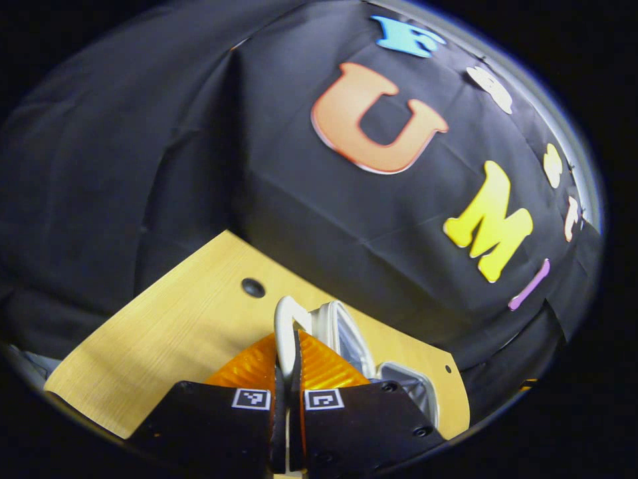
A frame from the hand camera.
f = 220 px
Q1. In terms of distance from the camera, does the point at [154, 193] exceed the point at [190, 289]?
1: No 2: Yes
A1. 2

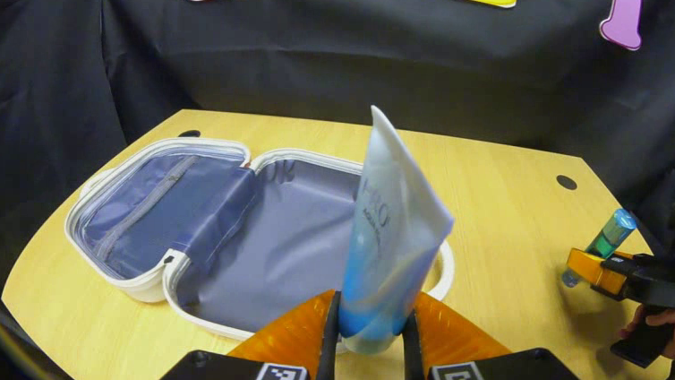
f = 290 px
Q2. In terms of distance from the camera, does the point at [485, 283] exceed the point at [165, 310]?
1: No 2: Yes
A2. 2

